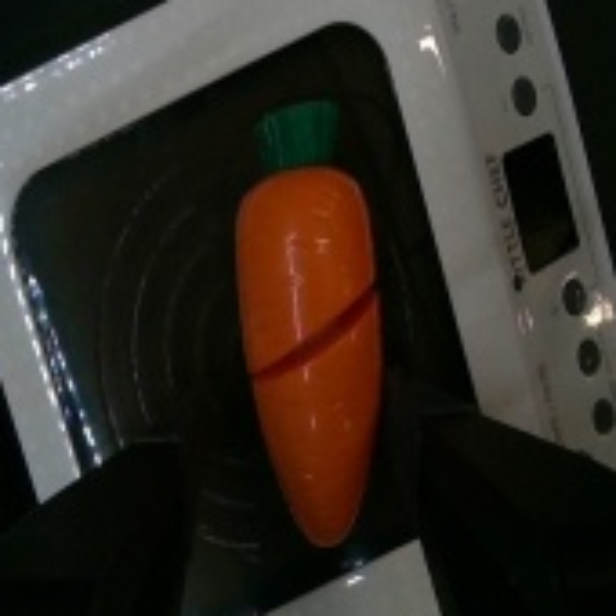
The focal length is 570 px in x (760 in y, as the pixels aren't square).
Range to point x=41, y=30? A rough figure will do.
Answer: Around 16 cm
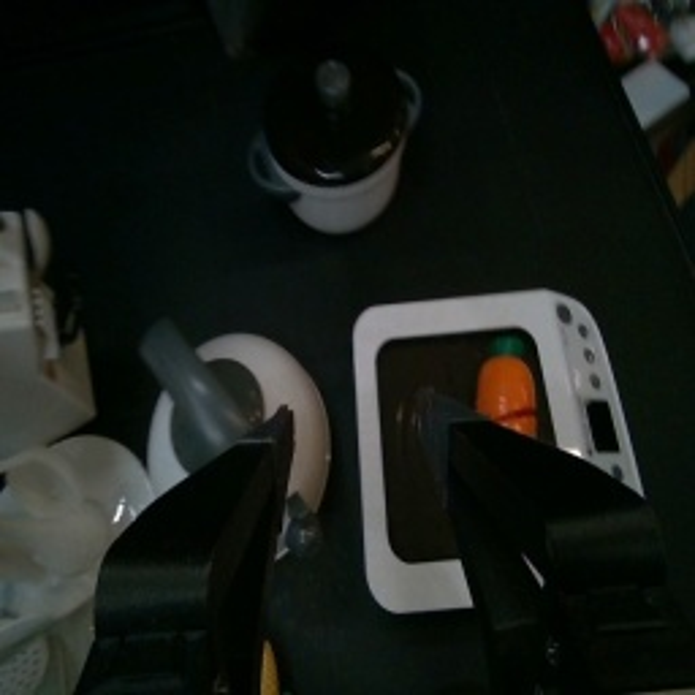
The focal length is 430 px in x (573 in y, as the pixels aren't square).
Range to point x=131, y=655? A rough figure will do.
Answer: Around 7 cm
